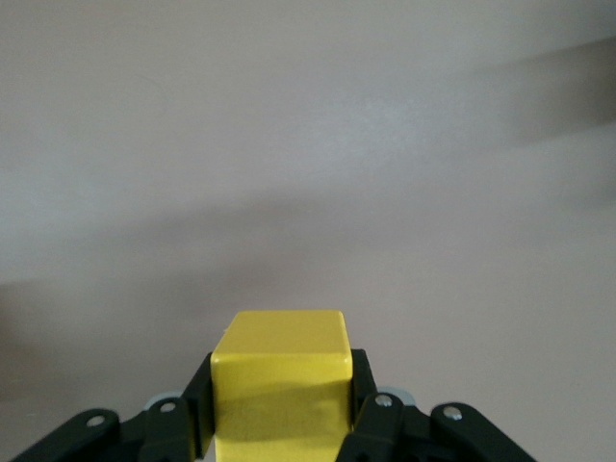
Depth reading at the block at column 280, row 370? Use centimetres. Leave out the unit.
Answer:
13
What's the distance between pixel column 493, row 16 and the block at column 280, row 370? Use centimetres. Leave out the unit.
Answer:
49
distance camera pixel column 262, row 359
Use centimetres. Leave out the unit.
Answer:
13
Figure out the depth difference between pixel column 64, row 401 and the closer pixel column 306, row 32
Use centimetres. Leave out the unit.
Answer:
8
